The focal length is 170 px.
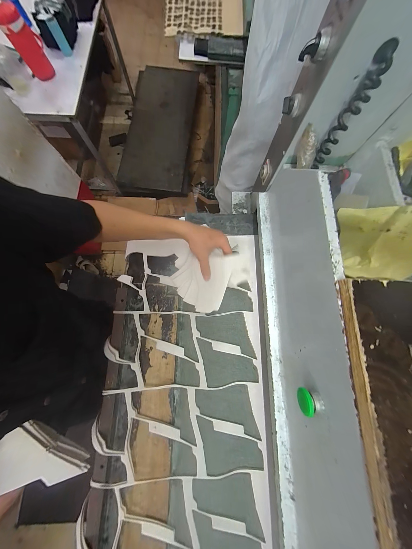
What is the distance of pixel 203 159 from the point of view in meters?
1.957

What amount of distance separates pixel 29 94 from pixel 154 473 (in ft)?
6.868

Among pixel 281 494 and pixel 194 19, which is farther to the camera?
pixel 194 19

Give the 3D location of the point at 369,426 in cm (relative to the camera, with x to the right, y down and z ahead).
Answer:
(18.1, 16.8, 19.3)

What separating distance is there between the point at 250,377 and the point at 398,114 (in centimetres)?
63.0

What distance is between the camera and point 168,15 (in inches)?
35.13

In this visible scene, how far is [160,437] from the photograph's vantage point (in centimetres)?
44.7

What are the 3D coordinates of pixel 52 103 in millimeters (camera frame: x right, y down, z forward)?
(-1045, -1166, 1188)

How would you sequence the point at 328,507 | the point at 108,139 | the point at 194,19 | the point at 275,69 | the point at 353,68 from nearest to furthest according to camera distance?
1. the point at 353,68
2. the point at 328,507
3. the point at 275,69
4. the point at 194,19
5. the point at 108,139

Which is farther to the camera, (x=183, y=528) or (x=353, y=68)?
(x=183, y=528)

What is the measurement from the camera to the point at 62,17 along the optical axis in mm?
1146

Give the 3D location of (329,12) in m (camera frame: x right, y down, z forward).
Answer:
(0.183, -0.390, 0.258)

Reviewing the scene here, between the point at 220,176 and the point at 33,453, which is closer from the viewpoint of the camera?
the point at 33,453

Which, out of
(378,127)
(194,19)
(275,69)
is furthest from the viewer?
(194,19)

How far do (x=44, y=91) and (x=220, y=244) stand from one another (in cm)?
171.0

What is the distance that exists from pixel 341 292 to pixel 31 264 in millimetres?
417

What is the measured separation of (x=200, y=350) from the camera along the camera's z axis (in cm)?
49.5

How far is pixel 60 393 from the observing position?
310mm

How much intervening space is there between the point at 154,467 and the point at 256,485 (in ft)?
0.842

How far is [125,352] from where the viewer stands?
0.491m

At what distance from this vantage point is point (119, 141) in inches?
79.96

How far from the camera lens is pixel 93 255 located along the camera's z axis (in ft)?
5.262

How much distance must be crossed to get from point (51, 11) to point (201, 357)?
234.3cm
